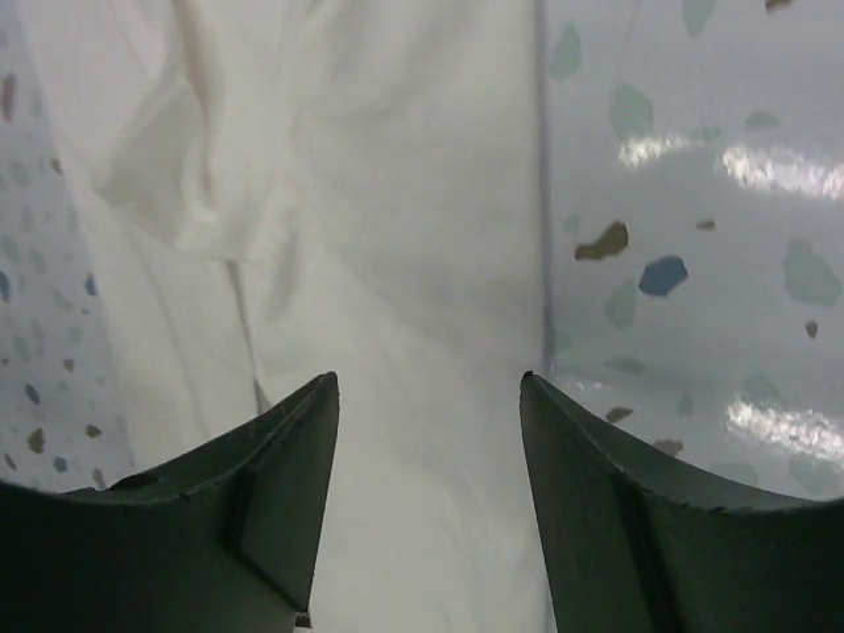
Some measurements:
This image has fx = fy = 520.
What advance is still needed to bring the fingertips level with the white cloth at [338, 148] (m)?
0.107 m

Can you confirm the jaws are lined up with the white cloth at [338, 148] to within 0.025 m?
no

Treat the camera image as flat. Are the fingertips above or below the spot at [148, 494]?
above

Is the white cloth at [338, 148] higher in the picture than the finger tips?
yes

